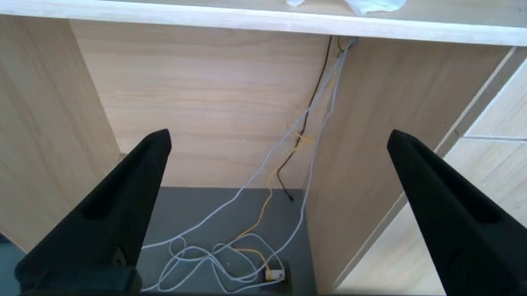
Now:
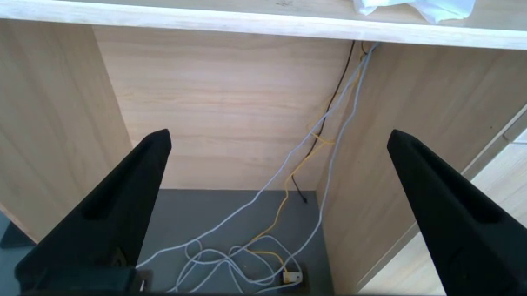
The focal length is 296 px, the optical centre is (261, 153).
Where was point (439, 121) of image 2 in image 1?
[405, 117]
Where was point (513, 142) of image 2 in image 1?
[464, 136]
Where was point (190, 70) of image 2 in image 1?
[170, 68]
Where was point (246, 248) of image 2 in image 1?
[230, 246]
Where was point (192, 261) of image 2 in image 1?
[175, 258]
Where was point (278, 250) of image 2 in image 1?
[262, 247]
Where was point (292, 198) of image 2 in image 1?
[277, 196]
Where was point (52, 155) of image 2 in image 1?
[23, 149]
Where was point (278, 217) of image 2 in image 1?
[263, 215]
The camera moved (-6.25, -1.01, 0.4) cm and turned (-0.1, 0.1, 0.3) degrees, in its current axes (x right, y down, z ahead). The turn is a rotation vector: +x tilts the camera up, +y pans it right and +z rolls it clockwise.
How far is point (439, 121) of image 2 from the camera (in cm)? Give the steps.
Match in image 1: (405, 117)
Lens distortion: small
With the camera's turn undone = (405, 117) rotated by (0.1, -0.1, -0.3) degrees = (404, 116)
Disparity in x = 404 − 439 = -35 px
Pixels from centre = 404 − 261 = 143 px
Depth = (focal length × move right − pixels from centre × move ahead) ÷ disparity = (296 × (-6.25) − 143 × 0.4) ÷ (-35) = (-1850 − 57.2) ÷ (-35) = -1907.2 ÷ (-35) = 54.5 cm
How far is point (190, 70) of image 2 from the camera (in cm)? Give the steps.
Match in image 1: (170, 68)
Lens distortion: small
With the camera's turn undone = (170, 68) rotated by (0.1, -0.1, -0.3) degrees = (169, 68)
Disparity in x = 169 − 190 = -21 px
Pixels from centre = 169 − 261 = -92 px
Depth = (focal length × move right − pixels from centre × move ahead) ÷ disparity = (296 × (-6.25) − (-92) × 0.4) ÷ (-21) = (-1850 − (-36.8)) ÷ (-21) = -1813.2 ÷ (-21) = 86.3 cm
